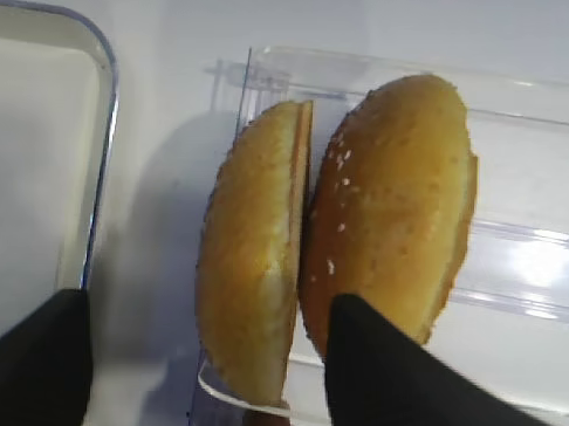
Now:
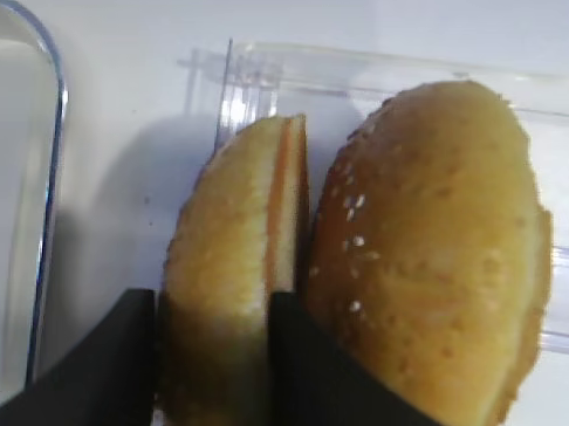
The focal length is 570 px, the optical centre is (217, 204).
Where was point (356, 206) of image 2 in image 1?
[345, 159]
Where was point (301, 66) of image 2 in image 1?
[306, 74]
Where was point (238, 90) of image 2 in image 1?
[254, 92]
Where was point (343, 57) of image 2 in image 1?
[339, 68]
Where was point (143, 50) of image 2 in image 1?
[179, 60]
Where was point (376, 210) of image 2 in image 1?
[358, 158]
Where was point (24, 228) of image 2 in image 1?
[75, 202]
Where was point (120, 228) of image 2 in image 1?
[154, 203]
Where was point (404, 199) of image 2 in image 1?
[372, 146]
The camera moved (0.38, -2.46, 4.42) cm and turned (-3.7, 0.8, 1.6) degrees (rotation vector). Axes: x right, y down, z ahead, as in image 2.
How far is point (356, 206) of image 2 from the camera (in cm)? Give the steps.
In image 1: (345, 159)
Lens distortion: small
Without the rotation = (345, 159) rotated by (3.7, -0.8, -1.6) degrees = (336, 118)
Parallax in y = 118 - 206 = -88 px
Pixels from centre = 118 - 204 = -86 px
Depth = (focal length * move down - pixels from centre * move ahead) / parallax = (570 * (-2.46) - (-86) * 4.42) / (-88) = (-1402.2 - (-380.12)) / (-88) = -1022.08 / (-88) = 11.6 cm
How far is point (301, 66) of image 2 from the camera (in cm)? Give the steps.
In image 1: (306, 74)
Lens distortion: small
Without the rotation = (306, 74) rotated by (3.7, -0.8, -1.6) degrees = (295, 33)
Parallax in y = 33 - 66 = -33 px
Pixels from centre = 33 - 204 = -171 px
Depth = (focal length * move down - pixels from centre * move ahead) / parallax = (570 * (-2.46) - (-171) * 4.42) / (-33) = (-1402.2 - (-755.82)) / (-33) = -646.38 / (-33) = 19.6 cm
